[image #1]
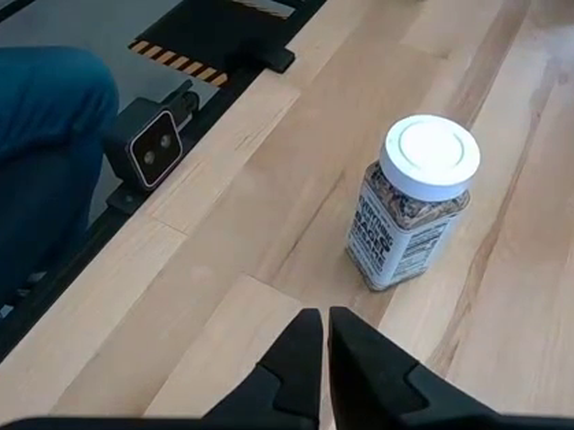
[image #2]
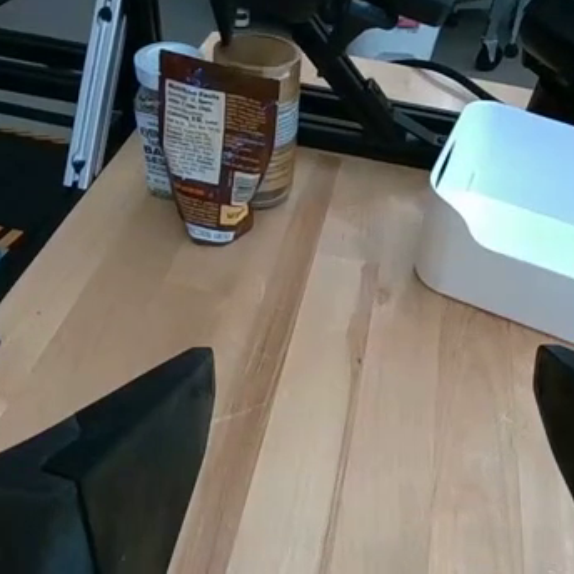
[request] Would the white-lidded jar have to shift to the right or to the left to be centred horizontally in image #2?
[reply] right
